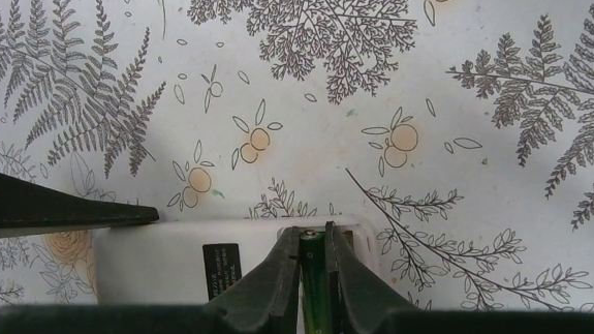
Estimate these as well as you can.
1. Is my end effector aligned on the black label inside 2 cm? (Y/N)
N
2. Please report the distance between the fingertips and the green battery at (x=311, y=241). Tell me briefly.
Approximately 0.9 cm.
